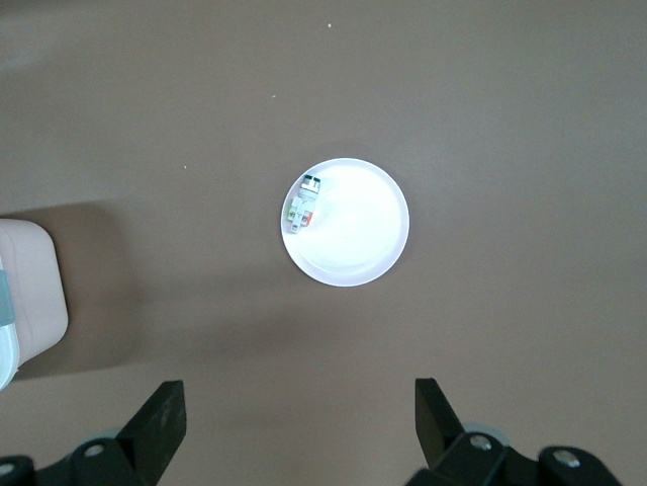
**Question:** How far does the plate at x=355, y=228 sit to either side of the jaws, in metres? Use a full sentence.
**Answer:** With respect to the gripper tips, the lateral displacement of the plate at x=355, y=228 is 0.058 m to the right.

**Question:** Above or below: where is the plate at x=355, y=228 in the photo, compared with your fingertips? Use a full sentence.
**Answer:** The plate at x=355, y=228 appears above the fingertips in the photo.

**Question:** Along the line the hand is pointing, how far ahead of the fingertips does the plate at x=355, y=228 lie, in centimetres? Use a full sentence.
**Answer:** The remaining forward travel before the fingers are even with the plate at x=355, y=228 is 42.2 cm.

